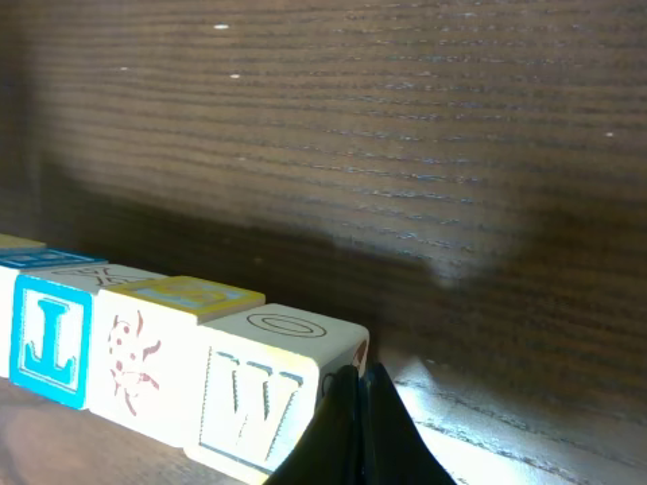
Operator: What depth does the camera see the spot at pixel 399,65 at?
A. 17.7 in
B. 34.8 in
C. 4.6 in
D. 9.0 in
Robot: C
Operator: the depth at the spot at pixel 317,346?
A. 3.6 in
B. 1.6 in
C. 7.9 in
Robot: A
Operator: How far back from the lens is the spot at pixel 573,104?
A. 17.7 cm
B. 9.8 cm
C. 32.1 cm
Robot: B
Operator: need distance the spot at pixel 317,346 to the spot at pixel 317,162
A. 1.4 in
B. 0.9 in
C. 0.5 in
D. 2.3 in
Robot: D
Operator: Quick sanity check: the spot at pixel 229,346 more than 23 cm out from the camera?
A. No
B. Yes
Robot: A
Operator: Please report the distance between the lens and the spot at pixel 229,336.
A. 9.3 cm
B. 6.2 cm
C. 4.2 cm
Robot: A
